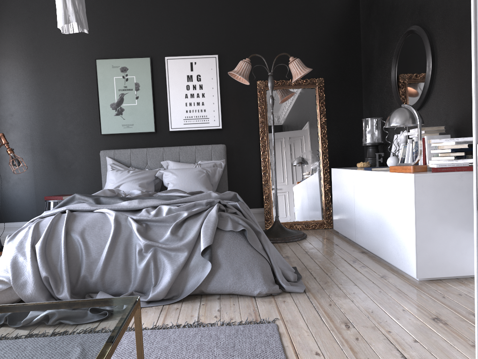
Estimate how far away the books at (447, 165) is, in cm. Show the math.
Opposite edges: (428, 165), (472, 164)
Real size ≈ 36.5 cm
Apparent size = sqrt((472 - 428)^2 + (165 - 164)^2) = 44 px
Focal length ≈ 410 px
Depth = focal length * real size / apparent size = 410 * 36.5 / 44 = 340.1 cm
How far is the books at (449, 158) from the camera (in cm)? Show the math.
Opposite edges: (431, 158), (472, 156)
Real size ≈ 34.6 cm
Apparent size = sqrt((472 - 431)^2 + (158 - 156)^2) = 41 px
Depth = focal length * real size / apparent size = 410 * 34.6 / 41 = 346.0 cm
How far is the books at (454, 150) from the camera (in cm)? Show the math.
Opposite edges: (430, 151), (472, 149)
Real size ≈ 34.8 cm
Apparent size = sqrt((472 - 430)^2 + (151 - 149)^2) = 42 px
Depth = focal length * real size / apparent size = 410 * 34.8 / 42 = 339.7 cm
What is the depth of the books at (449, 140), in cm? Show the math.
Opposite edges: (428, 140), (473, 140)
Real size ≈ 36.7 cm
Apparent size = 473 - 428 = 45 px
Depth = focal length * real size / apparent size = 410 * 36.7 / 45 = 334.4 cm
